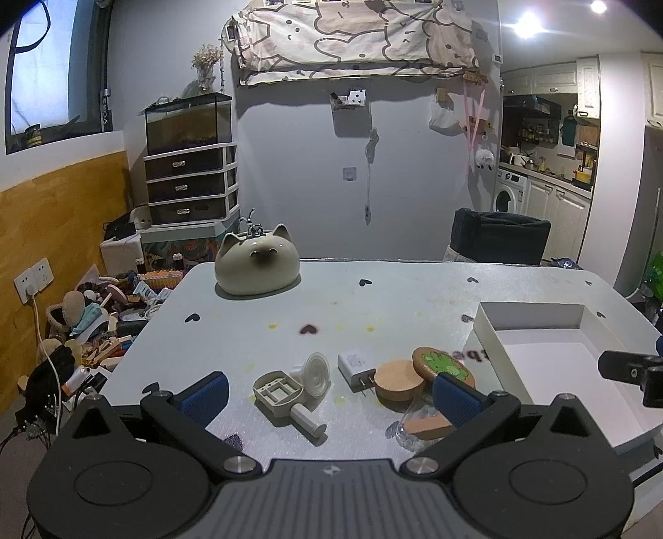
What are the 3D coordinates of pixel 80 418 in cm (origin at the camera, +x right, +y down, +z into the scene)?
(-7.5, 3.5, 6.5)

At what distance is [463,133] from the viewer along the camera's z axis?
3.481 feet

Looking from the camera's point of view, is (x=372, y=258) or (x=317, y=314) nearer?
(x=317, y=314)

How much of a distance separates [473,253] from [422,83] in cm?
72.5

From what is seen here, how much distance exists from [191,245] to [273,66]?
2.456ft

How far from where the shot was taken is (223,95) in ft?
2.942

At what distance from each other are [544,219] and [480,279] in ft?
6.970

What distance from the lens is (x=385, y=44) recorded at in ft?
2.823

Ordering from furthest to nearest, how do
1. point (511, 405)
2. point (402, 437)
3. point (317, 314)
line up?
point (317, 314) > point (402, 437) > point (511, 405)

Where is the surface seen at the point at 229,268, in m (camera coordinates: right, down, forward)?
(-0.192, -0.066, 0.560)

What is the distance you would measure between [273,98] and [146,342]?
1.032 meters

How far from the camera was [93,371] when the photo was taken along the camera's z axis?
60.9 cm

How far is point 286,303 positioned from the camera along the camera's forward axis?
570mm

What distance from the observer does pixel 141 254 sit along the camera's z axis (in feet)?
3.250

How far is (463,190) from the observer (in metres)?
1.191

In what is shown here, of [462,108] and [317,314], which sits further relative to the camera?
[462,108]

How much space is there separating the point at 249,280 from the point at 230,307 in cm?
6.2

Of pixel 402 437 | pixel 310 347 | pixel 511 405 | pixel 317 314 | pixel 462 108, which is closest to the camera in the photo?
pixel 511 405

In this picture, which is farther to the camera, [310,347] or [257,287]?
[257,287]

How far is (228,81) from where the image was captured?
95.6 cm

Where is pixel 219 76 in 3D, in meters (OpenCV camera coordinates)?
(-0.450, -0.914, 0.940)

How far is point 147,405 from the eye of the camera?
0.080m

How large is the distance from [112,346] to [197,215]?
563 millimetres
